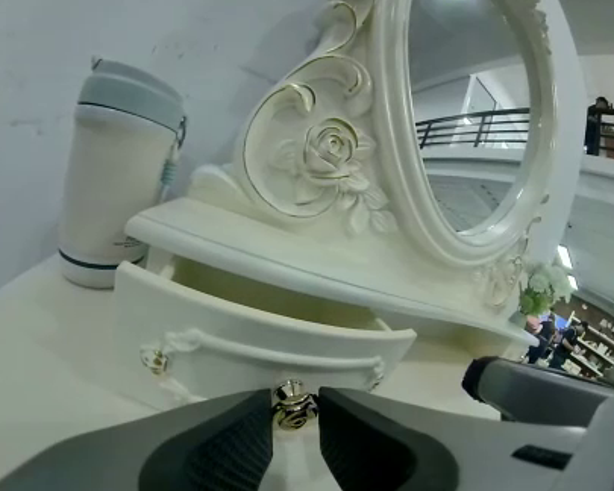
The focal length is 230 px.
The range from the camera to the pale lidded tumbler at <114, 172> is 5.4 inches.
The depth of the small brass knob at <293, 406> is 3.6 inches.
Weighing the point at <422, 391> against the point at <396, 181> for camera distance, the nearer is the point at <422, 391>.
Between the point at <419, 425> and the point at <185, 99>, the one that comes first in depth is the point at <419, 425>.
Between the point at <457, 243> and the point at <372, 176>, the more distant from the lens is the point at <457, 243>.
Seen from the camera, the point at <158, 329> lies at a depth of 3.5 inches.
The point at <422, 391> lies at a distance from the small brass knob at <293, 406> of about 7.9 inches.
